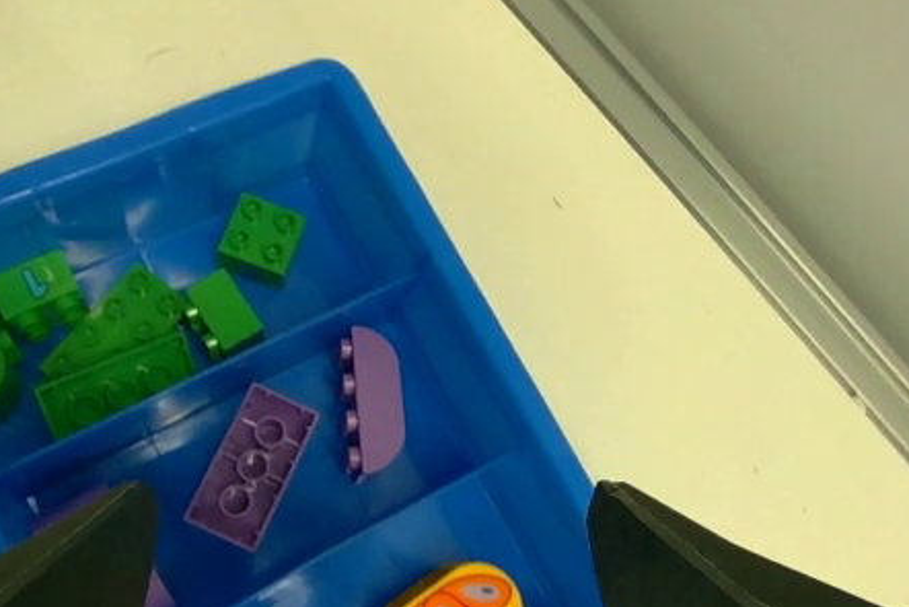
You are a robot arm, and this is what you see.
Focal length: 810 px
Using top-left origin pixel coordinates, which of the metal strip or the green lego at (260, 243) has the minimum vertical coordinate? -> the metal strip
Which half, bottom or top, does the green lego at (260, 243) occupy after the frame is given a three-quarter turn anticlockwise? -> top
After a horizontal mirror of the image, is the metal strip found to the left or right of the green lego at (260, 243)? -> left
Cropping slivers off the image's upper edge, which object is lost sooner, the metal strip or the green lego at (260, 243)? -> the metal strip
